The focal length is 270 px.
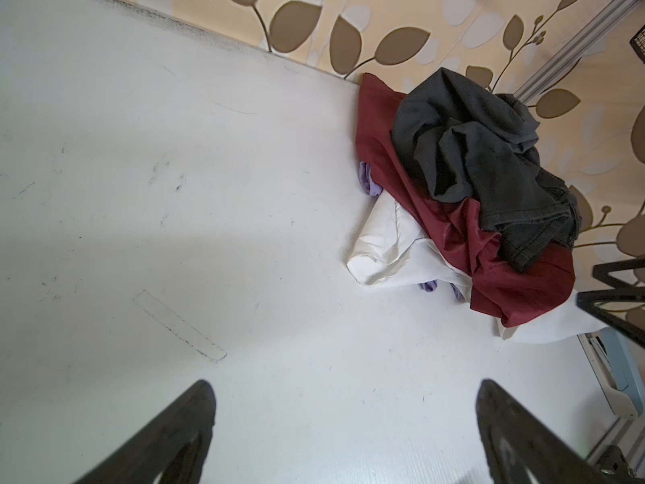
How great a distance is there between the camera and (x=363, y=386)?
28.5 cm

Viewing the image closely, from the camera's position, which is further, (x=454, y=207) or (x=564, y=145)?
(x=564, y=145)

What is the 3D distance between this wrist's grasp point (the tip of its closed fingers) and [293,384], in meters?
0.185

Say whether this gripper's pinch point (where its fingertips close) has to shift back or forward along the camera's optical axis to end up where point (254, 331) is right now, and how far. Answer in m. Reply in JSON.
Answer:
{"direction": "forward", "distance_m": 0.172}

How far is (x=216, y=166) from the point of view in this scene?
32.6 cm

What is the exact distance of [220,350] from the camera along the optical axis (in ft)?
0.816

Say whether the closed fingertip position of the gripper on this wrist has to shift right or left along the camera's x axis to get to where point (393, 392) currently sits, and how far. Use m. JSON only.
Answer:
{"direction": "right", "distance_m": 0.072}

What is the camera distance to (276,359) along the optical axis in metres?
0.263

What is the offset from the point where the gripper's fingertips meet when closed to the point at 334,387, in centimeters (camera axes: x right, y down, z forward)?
(0.5, 8.7, 18.0)

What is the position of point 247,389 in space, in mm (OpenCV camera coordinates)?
(-64, 121, 244)

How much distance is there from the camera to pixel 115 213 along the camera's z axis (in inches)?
10.33

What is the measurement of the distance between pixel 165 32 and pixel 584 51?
856 mm

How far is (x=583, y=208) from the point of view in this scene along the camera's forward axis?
58.6 centimetres

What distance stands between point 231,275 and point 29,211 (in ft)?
0.520

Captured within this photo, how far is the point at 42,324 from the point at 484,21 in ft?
2.508

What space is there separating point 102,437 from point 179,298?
9.8 centimetres

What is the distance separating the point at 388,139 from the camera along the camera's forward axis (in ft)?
1.401

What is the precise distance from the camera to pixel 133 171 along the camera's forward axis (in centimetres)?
28.5

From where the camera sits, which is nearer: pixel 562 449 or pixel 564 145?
pixel 562 449

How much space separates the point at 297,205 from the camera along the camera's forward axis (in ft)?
1.152

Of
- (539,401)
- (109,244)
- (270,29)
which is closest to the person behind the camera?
(109,244)

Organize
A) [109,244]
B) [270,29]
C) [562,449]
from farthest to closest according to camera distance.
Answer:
[270,29]
[109,244]
[562,449]

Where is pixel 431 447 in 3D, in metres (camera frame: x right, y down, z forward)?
(0.121, 0.211, 0.286)

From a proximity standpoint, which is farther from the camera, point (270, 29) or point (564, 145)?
point (564, 145)

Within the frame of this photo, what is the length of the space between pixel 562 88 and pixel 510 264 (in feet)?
1.821

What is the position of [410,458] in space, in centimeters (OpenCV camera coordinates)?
(9.3, 21.0, 27.2)

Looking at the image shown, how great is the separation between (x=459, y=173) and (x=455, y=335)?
8.54 inches
